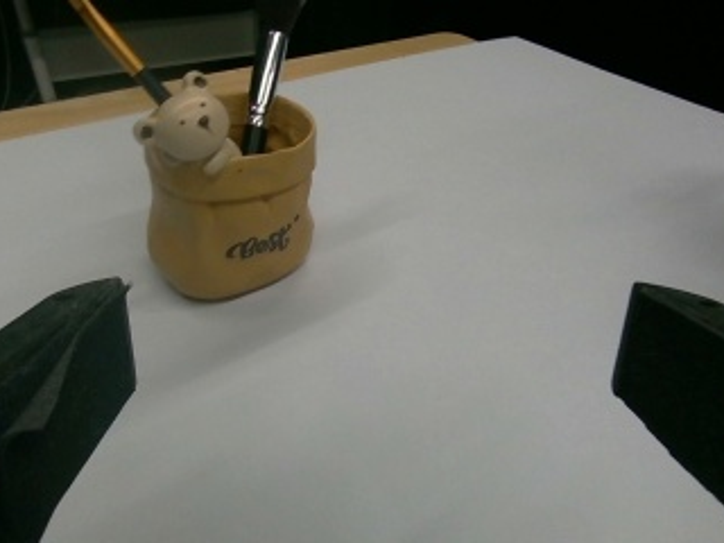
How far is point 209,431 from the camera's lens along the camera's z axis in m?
0.187

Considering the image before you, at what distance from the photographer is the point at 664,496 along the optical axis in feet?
0.634

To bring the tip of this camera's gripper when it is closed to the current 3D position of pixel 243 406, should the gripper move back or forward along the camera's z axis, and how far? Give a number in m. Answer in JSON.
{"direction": "forward", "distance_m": 0.084}

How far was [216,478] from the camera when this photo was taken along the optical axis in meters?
0.174

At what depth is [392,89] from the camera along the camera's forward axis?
466 mm

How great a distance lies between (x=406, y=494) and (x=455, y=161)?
0.850ft

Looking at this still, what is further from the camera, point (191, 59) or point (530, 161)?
point (191, 59)

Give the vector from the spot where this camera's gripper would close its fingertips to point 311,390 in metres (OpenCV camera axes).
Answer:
(-0.023, 0.043, 0.094)

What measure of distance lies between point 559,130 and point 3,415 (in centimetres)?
46.0

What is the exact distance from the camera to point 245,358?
0.707ft

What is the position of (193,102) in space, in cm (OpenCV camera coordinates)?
(-6.2, -6.2, 17.6)

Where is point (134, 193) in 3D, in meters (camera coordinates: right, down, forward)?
(-0.143, -0.049, 0.298)

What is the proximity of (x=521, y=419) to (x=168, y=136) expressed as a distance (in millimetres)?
180

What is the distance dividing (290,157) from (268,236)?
38 mm

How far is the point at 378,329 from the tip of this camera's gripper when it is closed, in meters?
0.127

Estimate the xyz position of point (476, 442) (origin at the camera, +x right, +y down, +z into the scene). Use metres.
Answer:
(0.045, 0.068, 0.200)

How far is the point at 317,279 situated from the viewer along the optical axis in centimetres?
26.0

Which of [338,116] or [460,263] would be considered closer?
[460,263]

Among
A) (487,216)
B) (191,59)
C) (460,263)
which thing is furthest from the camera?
(191,59)

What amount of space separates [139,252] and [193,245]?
0.065 metres

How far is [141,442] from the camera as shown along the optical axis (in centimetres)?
18.0

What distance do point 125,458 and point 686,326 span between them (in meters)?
0.178

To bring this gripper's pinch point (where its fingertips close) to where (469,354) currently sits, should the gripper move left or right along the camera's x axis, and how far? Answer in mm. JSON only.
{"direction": "right", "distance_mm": 49}

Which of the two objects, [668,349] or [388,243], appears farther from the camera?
[388,243]

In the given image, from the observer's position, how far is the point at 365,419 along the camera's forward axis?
201mm

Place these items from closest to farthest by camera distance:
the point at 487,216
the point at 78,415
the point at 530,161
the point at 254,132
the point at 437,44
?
1. the point at 78,415
2. the point at 254,132
3. the point at 487,216
4. the point at 530,161
5. the point at 437,44

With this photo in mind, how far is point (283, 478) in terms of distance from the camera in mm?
177
